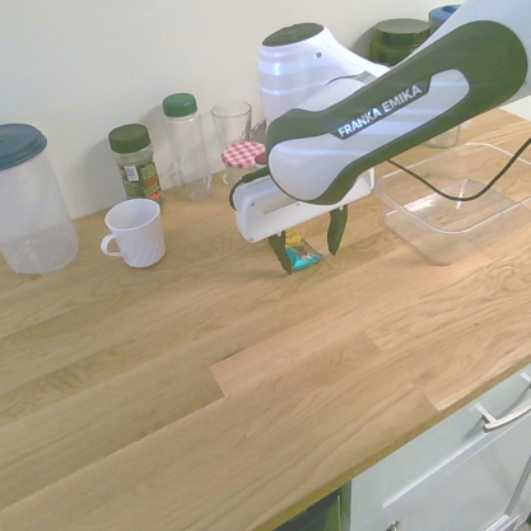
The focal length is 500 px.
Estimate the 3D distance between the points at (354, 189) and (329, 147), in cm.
26.4
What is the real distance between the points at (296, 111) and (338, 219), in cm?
28.0
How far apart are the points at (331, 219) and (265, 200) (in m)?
0.141
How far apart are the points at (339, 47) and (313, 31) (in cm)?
3.2
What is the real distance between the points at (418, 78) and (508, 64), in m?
0.060
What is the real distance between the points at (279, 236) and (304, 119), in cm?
26.8
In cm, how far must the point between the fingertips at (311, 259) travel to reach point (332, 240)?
4.4
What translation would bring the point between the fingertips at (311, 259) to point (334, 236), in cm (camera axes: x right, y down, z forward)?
3.3, -3.5, -1.5
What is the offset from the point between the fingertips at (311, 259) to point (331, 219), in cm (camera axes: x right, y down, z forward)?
2.8, -6.0, -2.9
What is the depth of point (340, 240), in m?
0.751
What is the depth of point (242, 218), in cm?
63.8
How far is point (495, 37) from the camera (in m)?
0.328
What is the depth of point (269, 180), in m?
0.633
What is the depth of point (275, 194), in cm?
63.1
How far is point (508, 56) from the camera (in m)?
0.329
